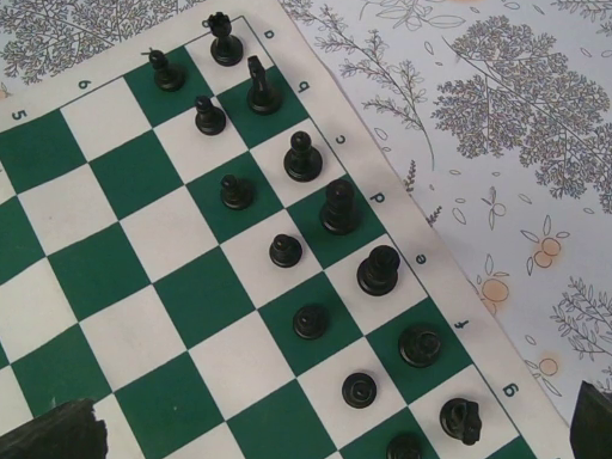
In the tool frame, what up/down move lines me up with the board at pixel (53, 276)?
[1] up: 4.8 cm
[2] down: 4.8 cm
2
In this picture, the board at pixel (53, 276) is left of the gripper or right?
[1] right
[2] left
2
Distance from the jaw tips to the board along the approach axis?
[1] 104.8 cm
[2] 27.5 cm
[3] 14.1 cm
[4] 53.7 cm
3
